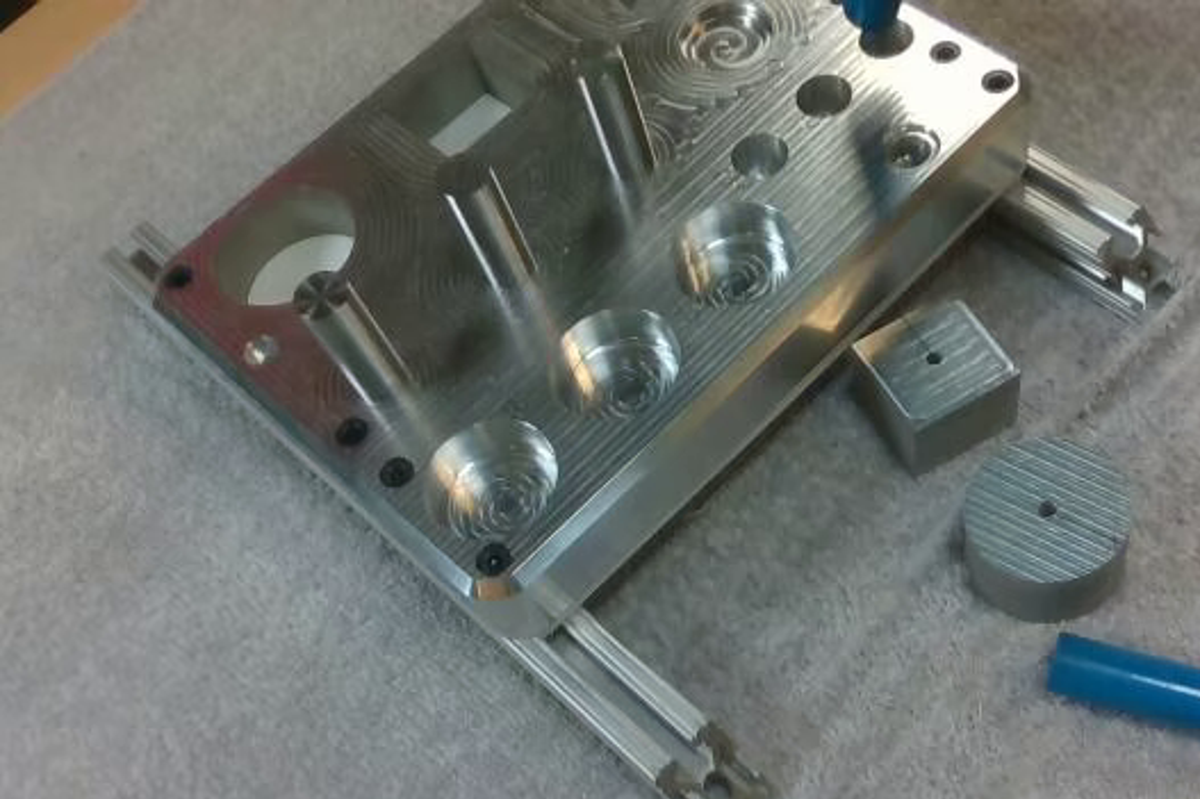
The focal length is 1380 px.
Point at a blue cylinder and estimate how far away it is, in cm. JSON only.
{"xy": [1096, 672], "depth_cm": 40.0}
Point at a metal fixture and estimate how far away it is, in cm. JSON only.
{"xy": [939, 385], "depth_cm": 43.6}
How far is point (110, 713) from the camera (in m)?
0.462
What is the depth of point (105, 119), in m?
0.590
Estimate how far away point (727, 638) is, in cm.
44.1
